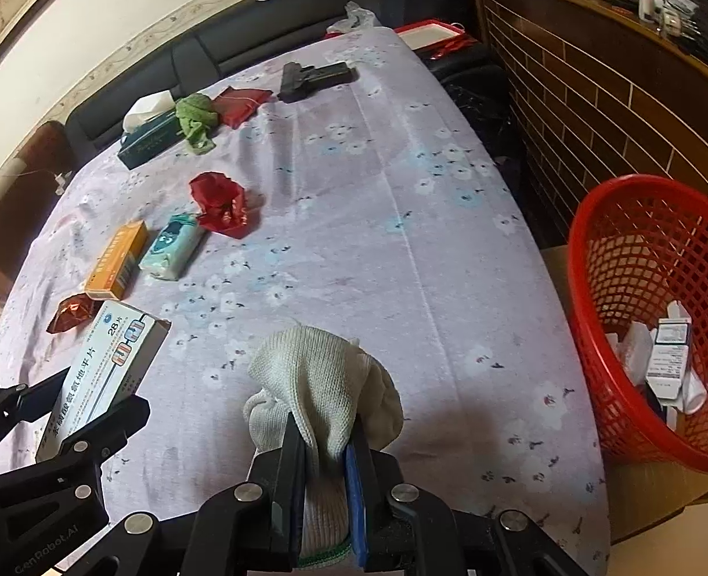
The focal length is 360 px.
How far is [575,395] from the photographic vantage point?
0.17 meters

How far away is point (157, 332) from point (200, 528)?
0.12m

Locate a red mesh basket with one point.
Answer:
(674,254)

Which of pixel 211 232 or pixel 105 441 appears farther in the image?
pixel 211 232

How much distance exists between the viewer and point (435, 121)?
1.097ft

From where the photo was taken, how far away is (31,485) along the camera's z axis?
3.00 inches

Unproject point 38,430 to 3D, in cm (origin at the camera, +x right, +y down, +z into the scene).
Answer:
(-36.6, 15.5, 26.6)

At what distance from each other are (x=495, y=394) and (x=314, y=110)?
0.41 metres

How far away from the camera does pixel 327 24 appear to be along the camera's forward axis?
1149mm

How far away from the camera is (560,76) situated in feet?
1.87

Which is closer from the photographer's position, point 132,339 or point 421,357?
point 132,339

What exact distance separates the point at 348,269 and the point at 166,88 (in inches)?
63.47

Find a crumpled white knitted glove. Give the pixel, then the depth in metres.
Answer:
(325,382), 0.111 metres

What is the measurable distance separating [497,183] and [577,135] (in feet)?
1.83

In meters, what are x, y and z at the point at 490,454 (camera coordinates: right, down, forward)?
(0.074, 0.085, 0.163)

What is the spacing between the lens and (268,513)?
67mm

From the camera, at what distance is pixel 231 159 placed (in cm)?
40.6

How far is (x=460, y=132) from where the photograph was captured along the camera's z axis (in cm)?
31.9

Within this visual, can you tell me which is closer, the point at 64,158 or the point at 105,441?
the point at 105,441
